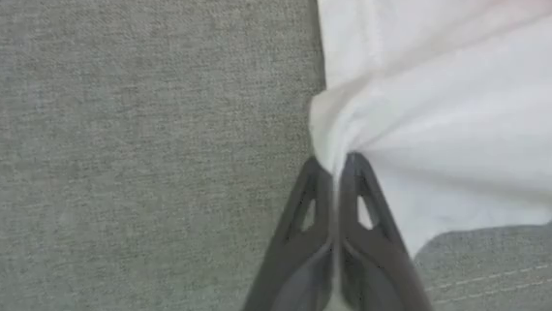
Input: camera to the spot at (x=497, y=116) distance pls
In centimetres, please. No need to be exact.
Output: 14
Input: What's the distance to the spot at (x=93, y=43) from the camera position (centimetres)? No need to be exact.
Output: 15
Input: Work out how far the spot at (x=389, y=279) is from the camera's viewpoint. In centimetres, please. No need to be exact.
Output: 7
Input: What depth does the camera see the spot at (x=259, y=34) at (centimetres)? No need to be exact.
Output: 15
